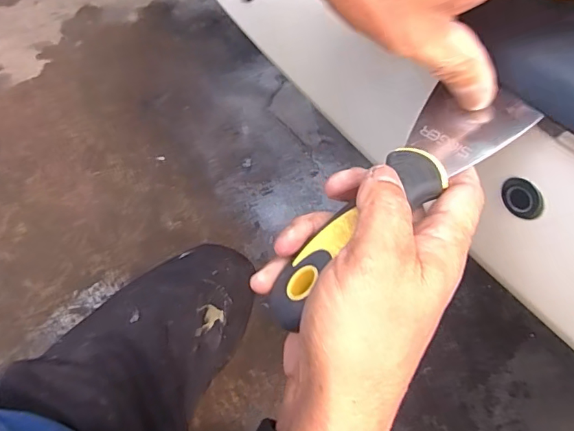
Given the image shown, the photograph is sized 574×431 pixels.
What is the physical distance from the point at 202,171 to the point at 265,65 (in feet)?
1.429

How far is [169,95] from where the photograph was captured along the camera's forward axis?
1.281 m

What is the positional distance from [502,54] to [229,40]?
128.8 centimetres

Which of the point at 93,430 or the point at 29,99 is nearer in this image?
the point at 93,430

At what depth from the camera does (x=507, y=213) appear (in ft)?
0.995

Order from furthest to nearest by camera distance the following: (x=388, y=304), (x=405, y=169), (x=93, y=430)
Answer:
1. (x=93, y=430)
2. (x=405, y=169)
3. (x=388, y=304)

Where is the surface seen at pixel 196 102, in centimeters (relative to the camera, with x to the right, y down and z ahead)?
(-24.2, -30.0, 125.3)

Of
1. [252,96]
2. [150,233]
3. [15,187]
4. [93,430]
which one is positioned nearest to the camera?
[93,430]

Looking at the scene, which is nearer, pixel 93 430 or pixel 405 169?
pixel 405 169

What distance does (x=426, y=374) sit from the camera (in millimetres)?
790

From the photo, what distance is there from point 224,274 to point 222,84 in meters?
0.845

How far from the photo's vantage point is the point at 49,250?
961 millimetres

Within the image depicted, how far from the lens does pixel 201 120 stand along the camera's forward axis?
120.6cm

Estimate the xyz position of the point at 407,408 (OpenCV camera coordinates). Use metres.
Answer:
(0.193, 0.309, 0.755)

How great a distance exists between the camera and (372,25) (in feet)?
0.690

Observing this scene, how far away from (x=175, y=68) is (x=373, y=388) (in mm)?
1313

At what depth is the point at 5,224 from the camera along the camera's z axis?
3.324 ft

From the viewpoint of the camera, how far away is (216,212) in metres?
1.011

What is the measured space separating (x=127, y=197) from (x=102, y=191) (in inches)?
2.61

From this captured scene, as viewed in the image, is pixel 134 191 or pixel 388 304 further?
pixel 134 191

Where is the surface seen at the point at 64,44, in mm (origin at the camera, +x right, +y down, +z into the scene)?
(-678, -519, 1435)

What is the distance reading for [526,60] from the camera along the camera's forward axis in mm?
241

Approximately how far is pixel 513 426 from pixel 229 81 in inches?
40.98
